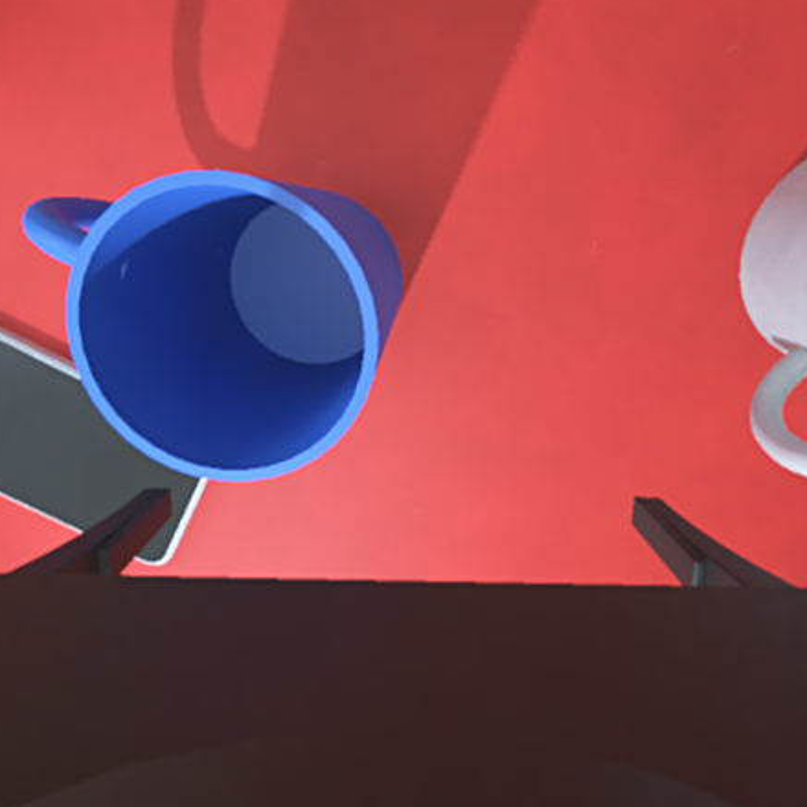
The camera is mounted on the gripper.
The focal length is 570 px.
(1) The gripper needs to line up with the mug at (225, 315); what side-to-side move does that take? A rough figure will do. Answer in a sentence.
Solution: It's 3 inches left.
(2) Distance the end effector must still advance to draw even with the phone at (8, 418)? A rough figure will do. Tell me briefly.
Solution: 5 inches forward.
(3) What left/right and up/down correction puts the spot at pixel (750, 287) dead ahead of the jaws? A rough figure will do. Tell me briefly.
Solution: 5 inches right and 1 inch up, then it's aligned.
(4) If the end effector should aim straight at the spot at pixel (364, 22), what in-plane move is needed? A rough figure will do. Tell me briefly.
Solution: Roughly 1 inch left and 5 inches up.
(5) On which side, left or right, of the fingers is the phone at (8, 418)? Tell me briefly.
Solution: Left, judging by the image.
